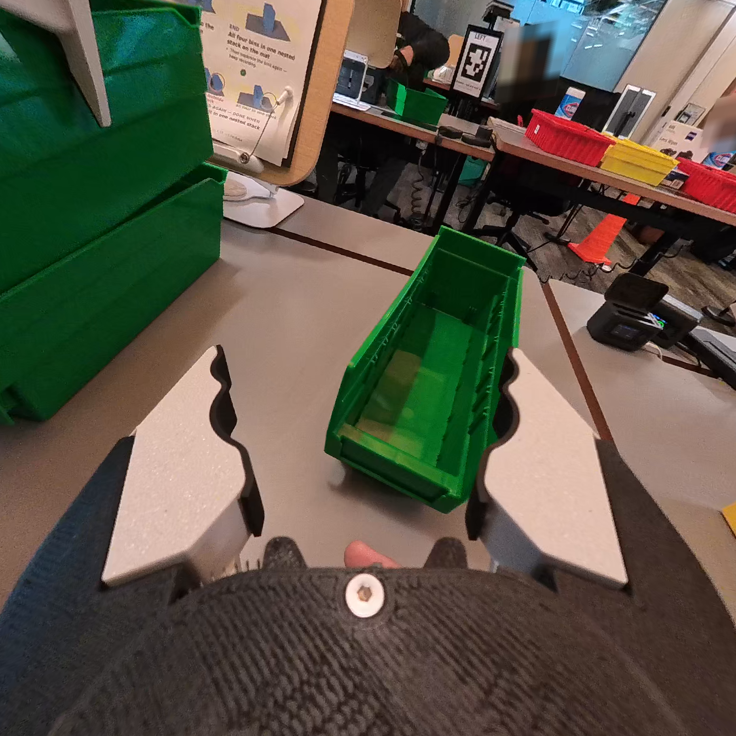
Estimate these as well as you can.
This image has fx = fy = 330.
Work out how far the spot at pixel column 709, row 322 is from the camera's viewpoint. Around 2.60 metres.
How far does the camera sit from the spot at pixel column 567, row 267? Its depth is about 2.69 metres.
What's the depth to the spot at pixel column 102, row 436? It's roughly 0.23 metres from the lens.
Looking at this photo, is the spot at pixel column 120, row 519 farther from the camera than the spot at pixel column 583, row 177? True or false? false
